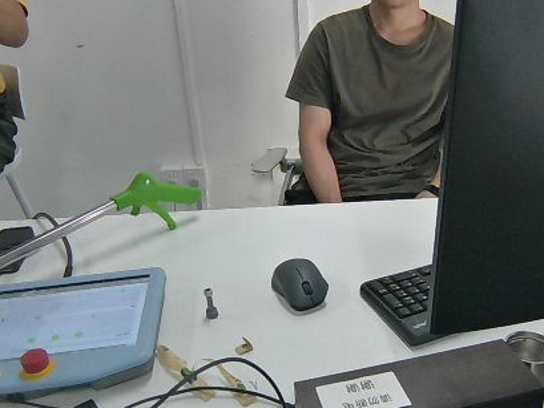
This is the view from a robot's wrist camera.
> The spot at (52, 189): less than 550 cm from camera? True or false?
true
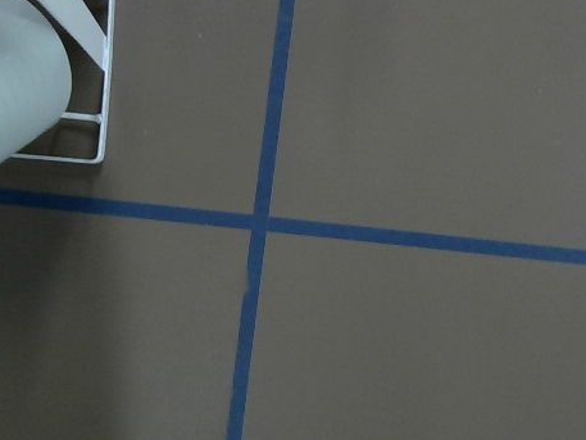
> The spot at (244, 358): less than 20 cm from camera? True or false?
false
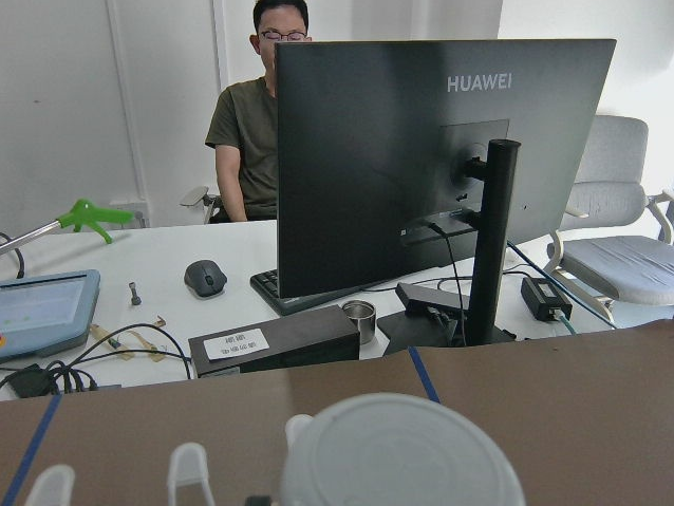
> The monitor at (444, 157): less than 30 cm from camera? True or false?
false
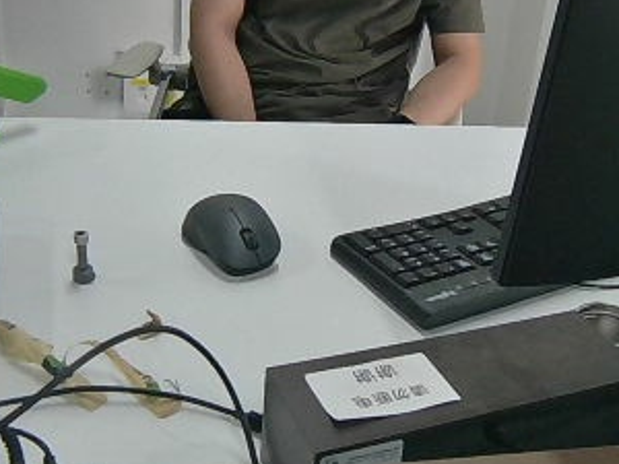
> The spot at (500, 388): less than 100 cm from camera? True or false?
true
